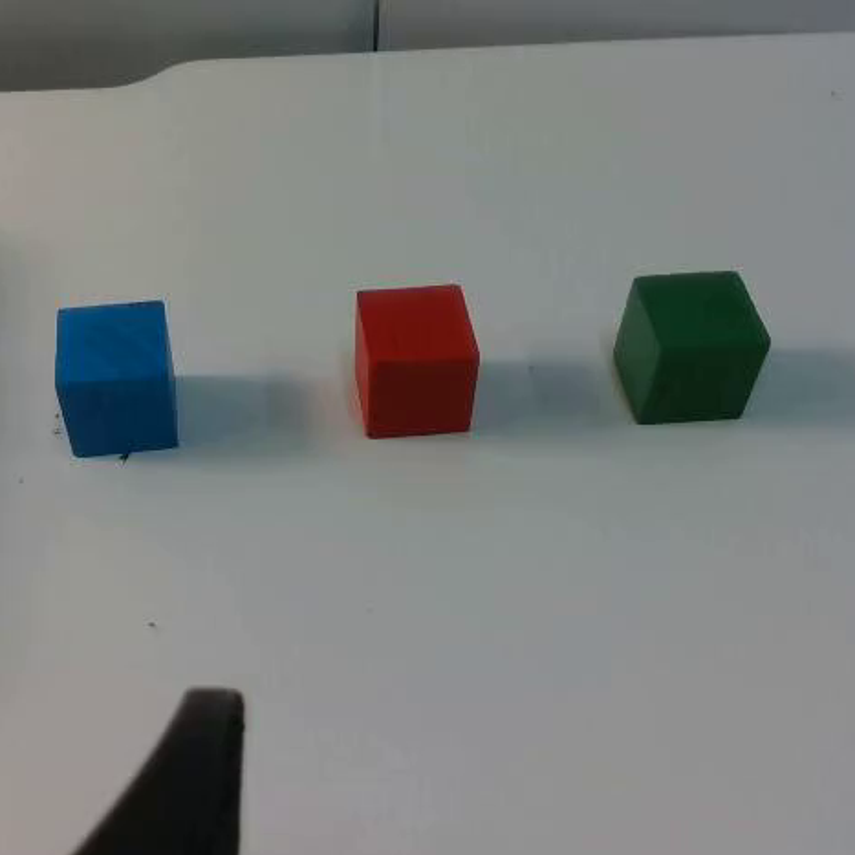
1. Is it true that the green cube seen at column 694, row 339 is anywhere but the left half of the image?
Yes.
2. Suppose I rotate this shot 90° counterclockwise to make it portrait. Will the blue cube seen at column 112, row 370 sit lower or higher in the frame than the green cube seen at column 694, row 339?
Lower.
3. Mirror the photo across its vertical centre line. From the red cube seen at column 418, row 357, which way is the blue cube seen at column 112, row 370 now, left or right?
Right.
